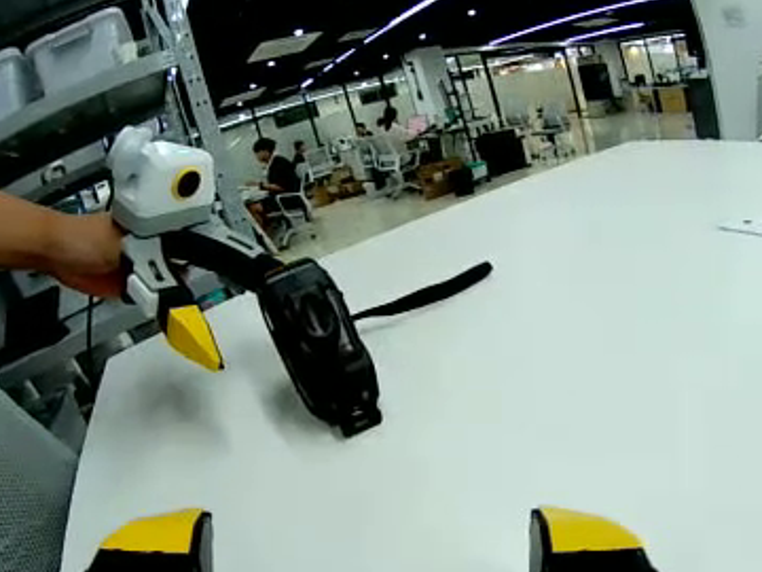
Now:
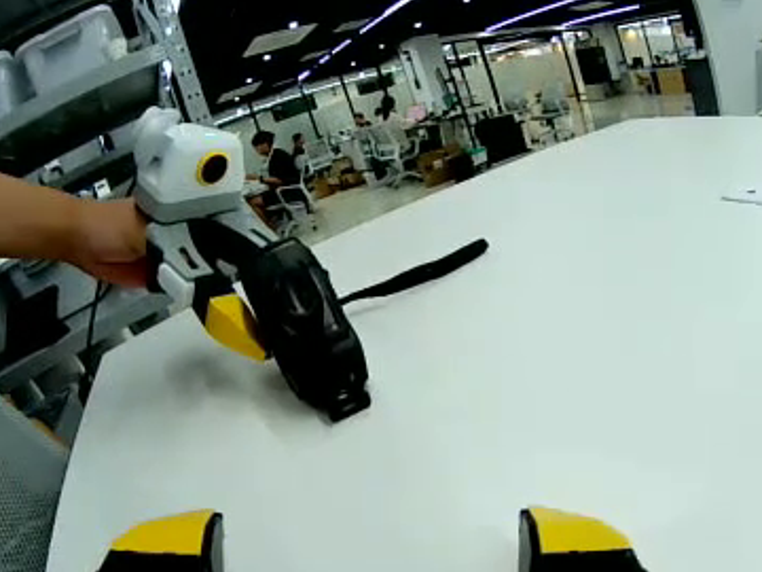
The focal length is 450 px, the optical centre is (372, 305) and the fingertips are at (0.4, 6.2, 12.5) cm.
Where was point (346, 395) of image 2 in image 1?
[360, 412]
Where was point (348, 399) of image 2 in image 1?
[361, 415]
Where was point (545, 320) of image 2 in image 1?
[547, 345]
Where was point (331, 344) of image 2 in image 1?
[345, 363]
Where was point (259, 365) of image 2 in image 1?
[269, 378]
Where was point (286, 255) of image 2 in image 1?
[305, 276]
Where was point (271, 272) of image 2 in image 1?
[290, 292]
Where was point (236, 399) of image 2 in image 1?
[248, 411]
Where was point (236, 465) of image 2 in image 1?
[248, 475]
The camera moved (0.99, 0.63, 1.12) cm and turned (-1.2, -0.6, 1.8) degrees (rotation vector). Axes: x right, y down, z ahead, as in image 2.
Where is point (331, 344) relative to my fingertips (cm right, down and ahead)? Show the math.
Match in image 1: (345, 363)
Lens distortion: too large to triangulate
Depth by eye ≈ 22.8 cm
Right of the camera = (x − centre x) × depth ÷ focal length = (331 − 372) × 22.8 ÷ 450 = -2.1 cm
Down from the camera = (y − centre y) × depth ÷ focal length = (344 − 305) × 22.8 ÷ 450 = 2.0 cm
Offset = (right, down, depth) − fingertips = (-2.1, 2.0, 22.8) − (0.4, 6.2, 12.5) = (-2.5, -4.2, 10.3) cm
Between the fingers? no
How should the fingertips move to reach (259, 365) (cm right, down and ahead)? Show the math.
Match in image 1: (269, 378)
Lens distortion: small
With the camera's turn undone = (269, 378) rotated by (1.2, 0.6, -1.8) degrees = (276, 371)
Parallax in x = 276 − 259 = 17 px
Pixels from centre = 276 − 372 = -96 px
Depth = (focal length × move right − pixels from centre × move ahead) ÷ parallax = (450 × 0.99 − (-96) × 1.12) ÷ 17 = (445.5 − (-107.52)) ÷ 17 = 553.02 ÷ 17 = 32.5 cm
Right of the camera ≈ -8.5 cm
Down from the camera ≈ 4.4 cm
Offset = (right, down, depth) − fingertips = (-8.5, 4.4, 32.5) − (0.4, 6.2, 12.5) = (-8.9, -1.8, 20.0) cm
Between the fingers? no
